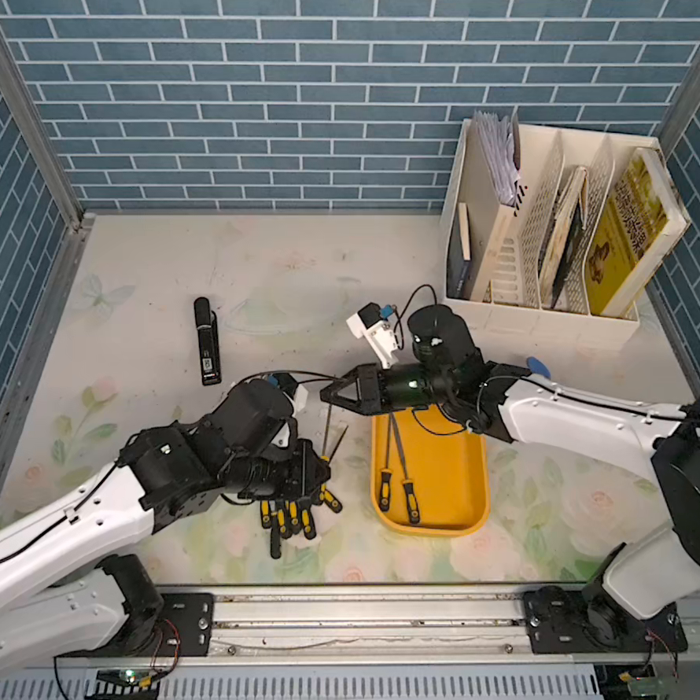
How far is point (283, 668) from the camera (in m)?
0.726
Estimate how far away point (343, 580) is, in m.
0.789
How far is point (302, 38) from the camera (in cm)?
96.8
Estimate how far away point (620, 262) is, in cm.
97.4
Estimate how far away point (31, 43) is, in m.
0.974
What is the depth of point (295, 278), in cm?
112.4
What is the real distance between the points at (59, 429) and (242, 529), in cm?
34.7
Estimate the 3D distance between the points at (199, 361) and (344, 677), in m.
0.490
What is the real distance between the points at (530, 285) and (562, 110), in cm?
33.1
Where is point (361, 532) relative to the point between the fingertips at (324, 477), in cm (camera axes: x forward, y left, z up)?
8.1, -5.2, -11.0
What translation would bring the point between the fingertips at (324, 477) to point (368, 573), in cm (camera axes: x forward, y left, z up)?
5.1, -6.0, -15.2
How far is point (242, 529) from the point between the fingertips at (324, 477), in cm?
17.9
